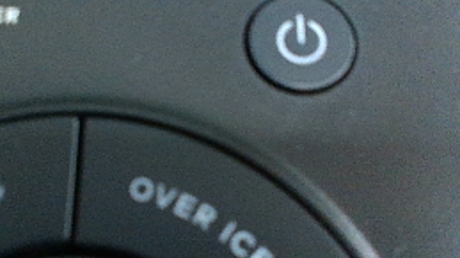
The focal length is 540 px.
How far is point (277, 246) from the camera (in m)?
0.053
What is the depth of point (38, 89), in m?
0.058
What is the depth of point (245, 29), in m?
0.061
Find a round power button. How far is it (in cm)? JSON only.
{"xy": [301, 41], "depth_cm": 6.1}
